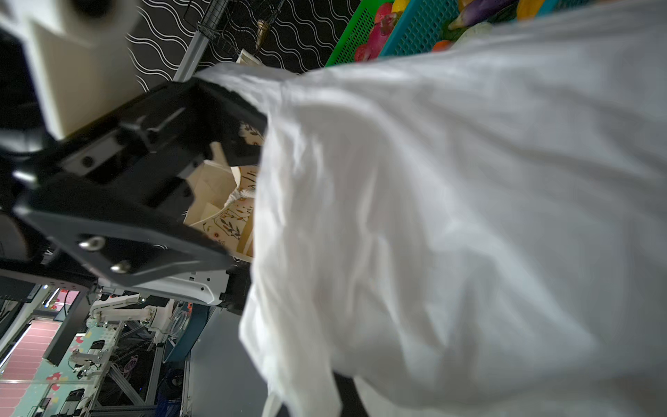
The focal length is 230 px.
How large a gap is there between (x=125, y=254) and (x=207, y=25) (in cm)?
61.0

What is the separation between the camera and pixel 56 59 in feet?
0.329

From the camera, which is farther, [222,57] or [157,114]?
[222,57]

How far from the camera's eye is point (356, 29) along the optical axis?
66.2cm

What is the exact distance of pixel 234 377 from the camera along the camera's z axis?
1.942 ft

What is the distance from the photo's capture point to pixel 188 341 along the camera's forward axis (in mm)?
851

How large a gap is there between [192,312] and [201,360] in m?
0.151

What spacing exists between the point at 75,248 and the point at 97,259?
0.010 metres

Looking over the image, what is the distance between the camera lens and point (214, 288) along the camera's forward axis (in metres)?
0.445

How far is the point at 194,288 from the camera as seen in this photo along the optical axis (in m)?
0.431

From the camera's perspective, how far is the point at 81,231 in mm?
99

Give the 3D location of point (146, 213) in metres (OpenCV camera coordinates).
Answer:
(-0.077, 0.005, 0.103)

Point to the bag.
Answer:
(451, 216)

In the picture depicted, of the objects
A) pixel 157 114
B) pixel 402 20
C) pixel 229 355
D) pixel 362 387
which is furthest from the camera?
pixel 229 355

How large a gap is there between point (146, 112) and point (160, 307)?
142.9 cm

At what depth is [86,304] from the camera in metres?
0.806

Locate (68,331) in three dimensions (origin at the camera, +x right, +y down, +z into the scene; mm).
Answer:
(-803, 387, 740)

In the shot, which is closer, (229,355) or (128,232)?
(128,232)
